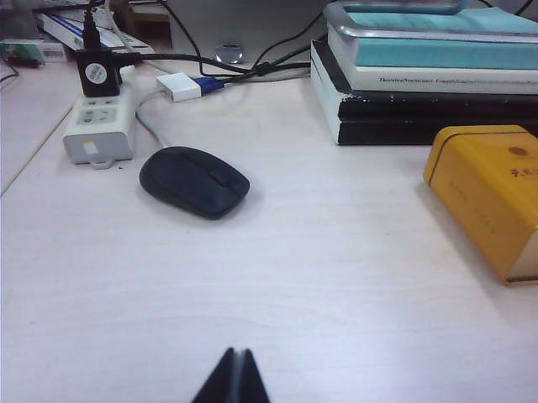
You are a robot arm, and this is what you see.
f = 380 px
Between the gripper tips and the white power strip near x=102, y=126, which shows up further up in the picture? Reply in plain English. The white power strip near x=102, y=126 is further up in the picture.
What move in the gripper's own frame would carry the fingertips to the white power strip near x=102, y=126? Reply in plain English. Using the gripper's own axes, the move from the fingertips to the white power strip near x=102, y=126 is 15.8 cm left, 3.3 cm down and 28.6 cm forward.
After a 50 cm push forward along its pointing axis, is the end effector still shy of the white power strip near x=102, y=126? No
